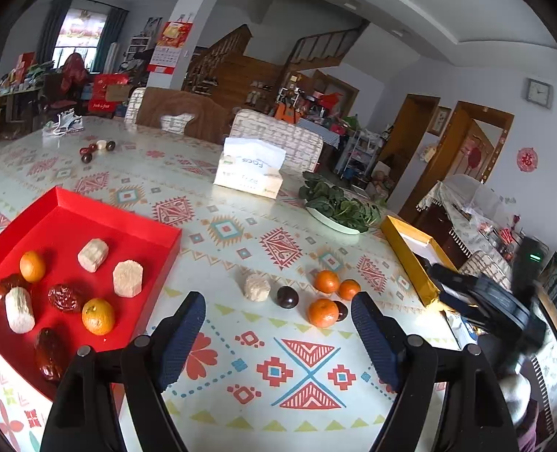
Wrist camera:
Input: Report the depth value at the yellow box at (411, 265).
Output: 43.4 cm
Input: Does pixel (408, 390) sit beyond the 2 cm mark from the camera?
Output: yes
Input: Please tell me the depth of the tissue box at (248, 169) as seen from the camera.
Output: 43.6 cm
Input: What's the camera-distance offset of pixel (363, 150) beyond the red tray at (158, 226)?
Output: 343.8 cm
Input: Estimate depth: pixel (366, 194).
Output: 346.7 cm
